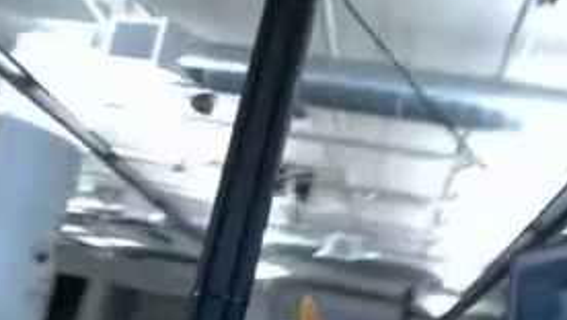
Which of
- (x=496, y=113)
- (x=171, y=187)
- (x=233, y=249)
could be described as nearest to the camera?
(x=233, y=249)

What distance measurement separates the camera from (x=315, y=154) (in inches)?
200.58

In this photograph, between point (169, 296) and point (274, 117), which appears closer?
point (274, 117)

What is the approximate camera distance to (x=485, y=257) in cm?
513.8

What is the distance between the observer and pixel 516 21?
336.6cm

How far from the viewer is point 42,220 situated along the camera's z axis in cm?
405.1

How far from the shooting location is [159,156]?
4844mm

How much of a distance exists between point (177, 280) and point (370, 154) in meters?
1.759

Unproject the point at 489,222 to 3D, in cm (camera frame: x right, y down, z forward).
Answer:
(155.6, 48.5, 513.8)

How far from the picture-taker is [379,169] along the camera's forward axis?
5.103 metres

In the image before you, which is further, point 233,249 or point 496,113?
point 496,113

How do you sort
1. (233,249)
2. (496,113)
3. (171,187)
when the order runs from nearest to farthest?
1. (233,249)
2. (496,113)
3. (171,187)

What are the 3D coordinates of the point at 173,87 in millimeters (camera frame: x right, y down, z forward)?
(-642, -413, 3917)

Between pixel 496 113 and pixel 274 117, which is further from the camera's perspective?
pixel 496 113

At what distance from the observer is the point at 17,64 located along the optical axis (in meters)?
3.292

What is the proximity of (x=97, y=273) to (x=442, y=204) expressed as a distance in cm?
271.8

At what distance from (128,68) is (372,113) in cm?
139.2

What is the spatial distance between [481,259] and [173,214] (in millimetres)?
2398

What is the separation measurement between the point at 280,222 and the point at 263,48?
4.803 m

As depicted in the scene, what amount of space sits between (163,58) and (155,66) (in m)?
0.064

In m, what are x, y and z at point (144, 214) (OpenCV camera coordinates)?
(-1.094, 0.431, 5.192)

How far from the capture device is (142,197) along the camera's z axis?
512.6 cm

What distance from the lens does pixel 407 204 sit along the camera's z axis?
526.0 cm
